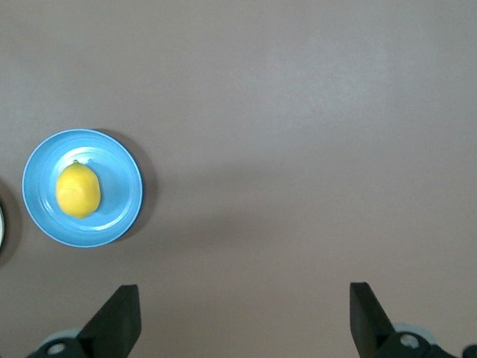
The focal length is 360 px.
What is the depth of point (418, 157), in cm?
60.7
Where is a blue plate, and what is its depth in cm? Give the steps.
Position in the image: (91, 147)
Edges: (22, 188), (142, 188)
Size in pixels = 142 − 22 = 120 px
True size ≈ 19.9 cm
Depth = focal length × true size / size in pixels = 360 × 19.9 / 120 = 59.7 cm
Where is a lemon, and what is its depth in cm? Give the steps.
Position in the image: (77, 186)
Edges: (60, 174), (95, 209)
Size in pixels = √((95 − 60)² + (209 − 174)²) = 49 px
True size ≈ 7.5 cm
Depth = focal length × true size / size in pixels = 360 × 7.5 / 49 = 55.1 cm
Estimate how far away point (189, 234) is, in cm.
62.0
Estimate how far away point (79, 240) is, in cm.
60.0
